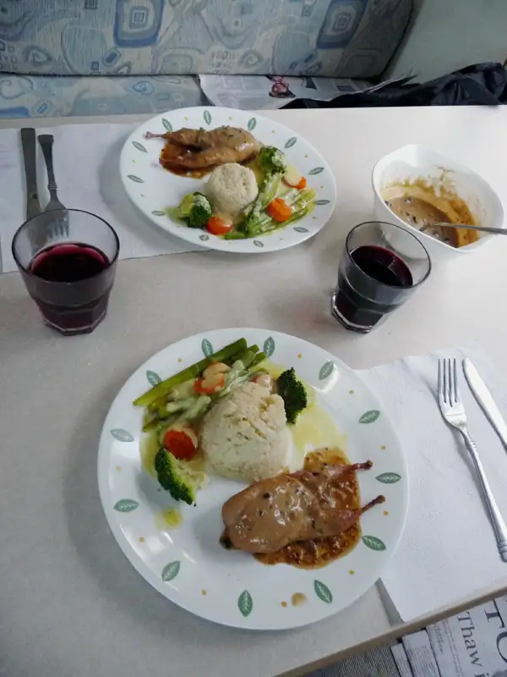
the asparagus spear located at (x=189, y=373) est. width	1 cm
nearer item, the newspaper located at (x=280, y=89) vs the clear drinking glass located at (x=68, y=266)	the clear drinking glass
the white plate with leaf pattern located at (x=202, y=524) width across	24 cm
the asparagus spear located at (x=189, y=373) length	11 cm
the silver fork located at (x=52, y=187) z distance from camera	81 cm
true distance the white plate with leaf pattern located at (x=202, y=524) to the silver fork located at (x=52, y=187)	39 cm
